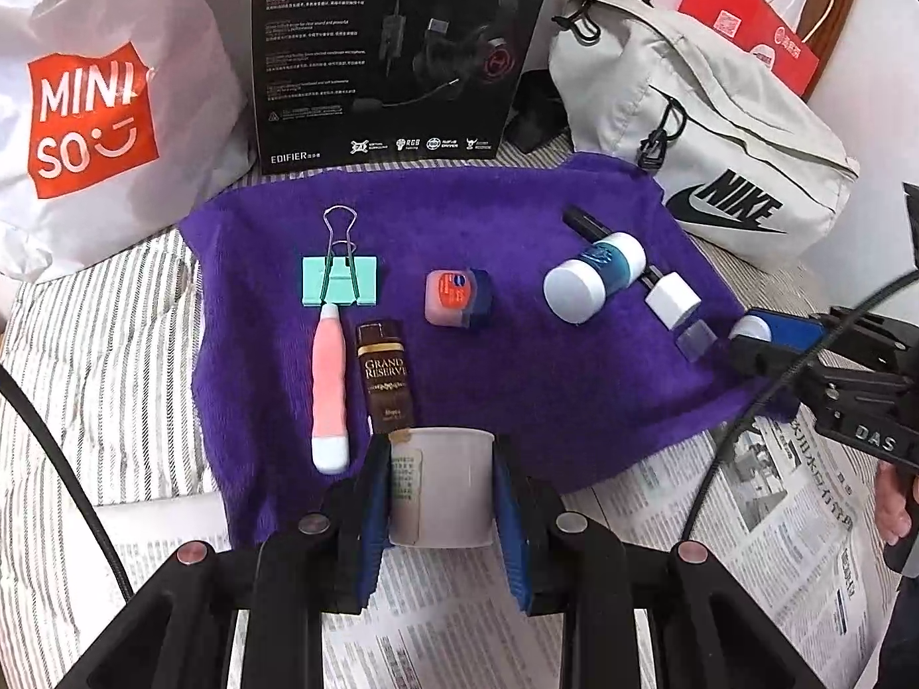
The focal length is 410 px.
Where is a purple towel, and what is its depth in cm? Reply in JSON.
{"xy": [512, 360], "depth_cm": 21.9}
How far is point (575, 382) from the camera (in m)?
0.218
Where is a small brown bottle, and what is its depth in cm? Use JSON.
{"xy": [384, 375], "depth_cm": 19.1}
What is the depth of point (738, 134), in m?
0.258
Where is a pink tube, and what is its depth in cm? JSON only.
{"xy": [330, 385], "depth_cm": 18.1}
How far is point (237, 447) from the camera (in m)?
0.140
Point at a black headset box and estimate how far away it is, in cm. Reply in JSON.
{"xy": [400, 28], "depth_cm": 21.7}
